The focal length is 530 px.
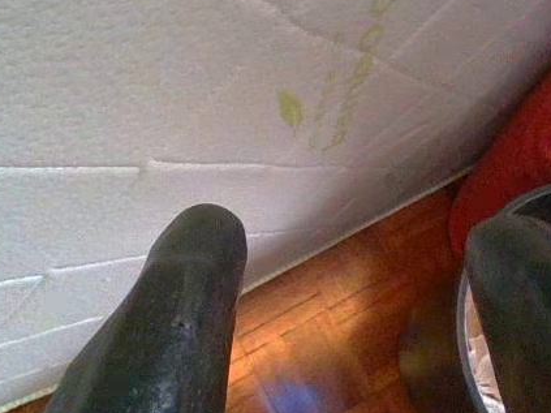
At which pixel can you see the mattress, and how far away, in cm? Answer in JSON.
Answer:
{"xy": [162, 52], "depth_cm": 19.6}

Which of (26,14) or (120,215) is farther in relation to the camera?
(120,215)

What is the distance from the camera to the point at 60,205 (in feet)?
0.83

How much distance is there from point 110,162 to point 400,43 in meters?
0.16

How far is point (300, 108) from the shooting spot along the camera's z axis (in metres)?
0.29

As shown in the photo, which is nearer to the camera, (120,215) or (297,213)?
(120,215)

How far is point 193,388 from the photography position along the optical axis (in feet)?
0.21

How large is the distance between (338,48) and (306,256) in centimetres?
46.9

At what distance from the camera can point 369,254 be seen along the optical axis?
27.93 inches

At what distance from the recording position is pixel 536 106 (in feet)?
1.53

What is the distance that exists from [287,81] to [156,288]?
0.20 meters

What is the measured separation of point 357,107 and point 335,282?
1.302 feet

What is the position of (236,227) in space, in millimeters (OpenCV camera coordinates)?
(-7, 4, 101)

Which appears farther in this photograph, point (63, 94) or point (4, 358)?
point (4, 358)

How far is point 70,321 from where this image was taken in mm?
406

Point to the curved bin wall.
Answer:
(435,360)

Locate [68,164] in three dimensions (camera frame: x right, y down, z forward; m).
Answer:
(-0.086, -0.017, 0.230)

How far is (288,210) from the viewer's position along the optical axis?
0.46 m

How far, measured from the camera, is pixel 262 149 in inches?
12.22
